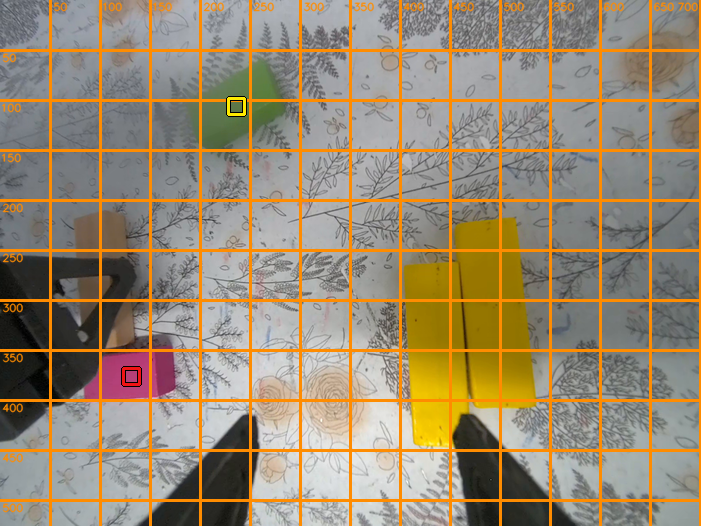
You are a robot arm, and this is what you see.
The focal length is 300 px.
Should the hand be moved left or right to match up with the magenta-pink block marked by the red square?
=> Left
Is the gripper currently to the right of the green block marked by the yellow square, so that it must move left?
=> Yes
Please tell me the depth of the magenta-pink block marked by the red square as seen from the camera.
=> 19.4 cm
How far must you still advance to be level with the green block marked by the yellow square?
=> 15.1 cm
